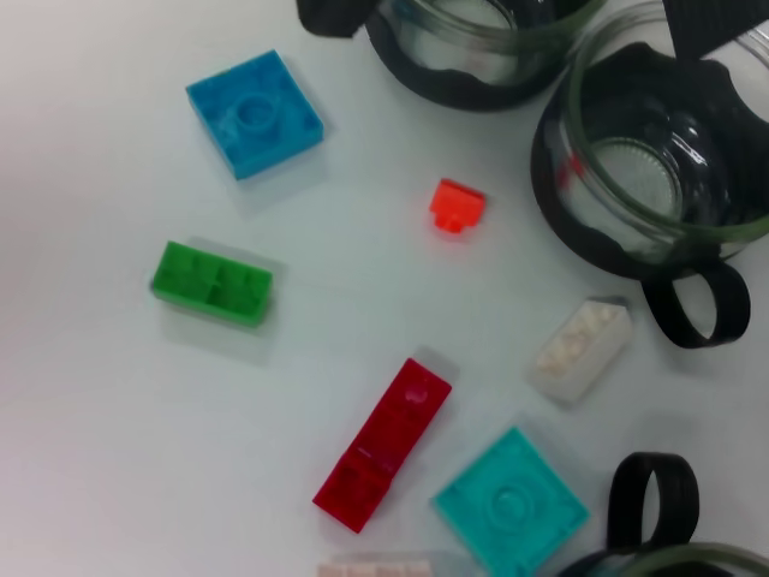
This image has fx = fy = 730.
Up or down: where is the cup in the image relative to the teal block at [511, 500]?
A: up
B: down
A
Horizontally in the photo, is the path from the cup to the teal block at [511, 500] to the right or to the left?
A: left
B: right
A
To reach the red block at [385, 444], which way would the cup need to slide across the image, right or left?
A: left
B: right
A
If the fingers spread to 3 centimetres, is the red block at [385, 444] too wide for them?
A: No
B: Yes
A
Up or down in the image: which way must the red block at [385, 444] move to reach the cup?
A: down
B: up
B
